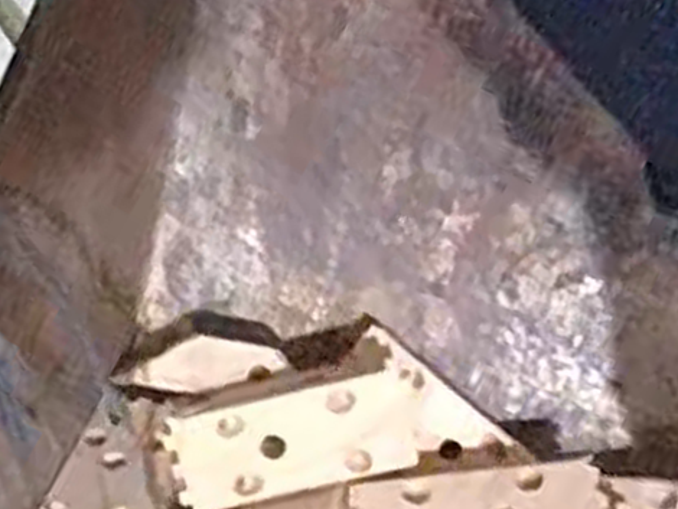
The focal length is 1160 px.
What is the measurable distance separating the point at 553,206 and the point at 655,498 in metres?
0.127

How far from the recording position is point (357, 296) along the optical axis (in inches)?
20.62

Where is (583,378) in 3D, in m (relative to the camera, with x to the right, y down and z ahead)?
(0.107, 0.054, 0.518)

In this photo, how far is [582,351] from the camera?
0.518 meters

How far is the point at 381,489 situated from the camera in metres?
0.465

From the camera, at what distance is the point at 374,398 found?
0.456 meters

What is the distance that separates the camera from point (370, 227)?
518 millimetres

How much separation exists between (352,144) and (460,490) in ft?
0.504

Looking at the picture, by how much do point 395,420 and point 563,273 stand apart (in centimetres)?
10.9

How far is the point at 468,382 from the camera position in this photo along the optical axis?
52.2cm

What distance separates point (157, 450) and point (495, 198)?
0.588 ft

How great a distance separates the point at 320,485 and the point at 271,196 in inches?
5.20

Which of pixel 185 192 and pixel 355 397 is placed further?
pixel 185 192

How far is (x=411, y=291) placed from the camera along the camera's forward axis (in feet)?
1.708

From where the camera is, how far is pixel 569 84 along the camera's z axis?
0.481 m

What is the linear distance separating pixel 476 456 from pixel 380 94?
15.9 centimetres

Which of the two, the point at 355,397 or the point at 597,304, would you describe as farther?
the point at 597,304

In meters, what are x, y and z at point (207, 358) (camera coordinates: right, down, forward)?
(-0.055, 0.044, 0.485)

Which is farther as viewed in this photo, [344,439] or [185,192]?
[185,192]

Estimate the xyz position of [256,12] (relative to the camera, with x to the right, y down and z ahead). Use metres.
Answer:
(-0.035, -0.103, 0.487)

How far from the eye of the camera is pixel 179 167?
51.7cm
